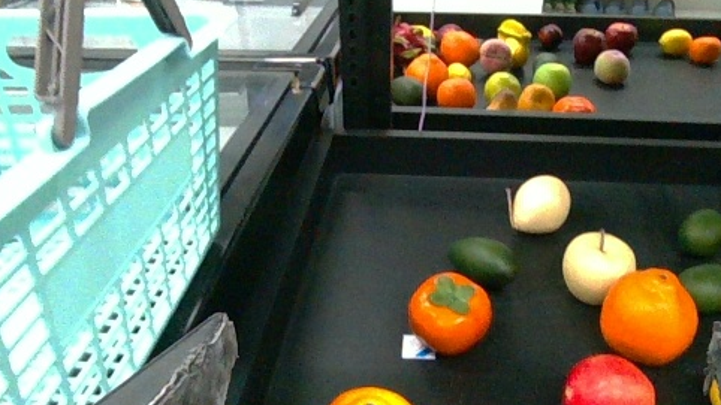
Projected onto the approach axis, the distance from the fingertips to the teal basket at column 74, row 221 comes to 6.0 inches.
To line up with the teal basket at column 74, row 221, the gripper must shift left.
